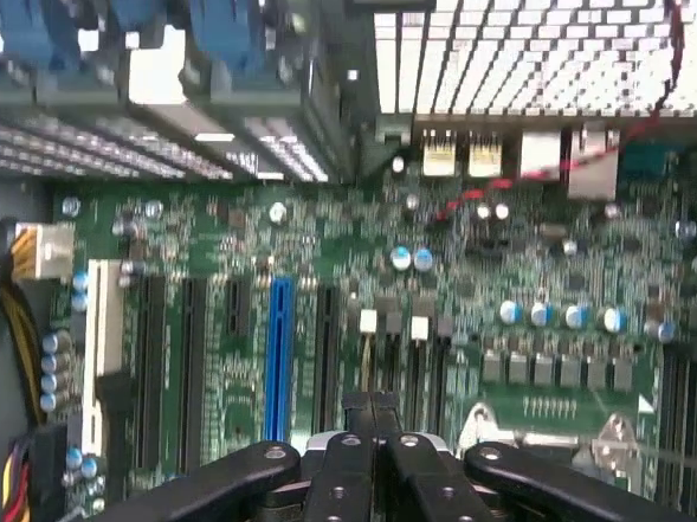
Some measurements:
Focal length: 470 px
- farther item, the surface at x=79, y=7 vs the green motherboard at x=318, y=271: the green motherboard at x=318, y=271
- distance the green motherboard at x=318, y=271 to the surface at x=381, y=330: 3.8 cm
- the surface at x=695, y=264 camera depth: 19.1 cm
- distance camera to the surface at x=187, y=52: 9.8 cm
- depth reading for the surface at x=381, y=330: 20.0 cm
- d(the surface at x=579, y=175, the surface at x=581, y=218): 3.4 cm
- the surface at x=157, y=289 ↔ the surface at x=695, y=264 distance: 23.0 cm
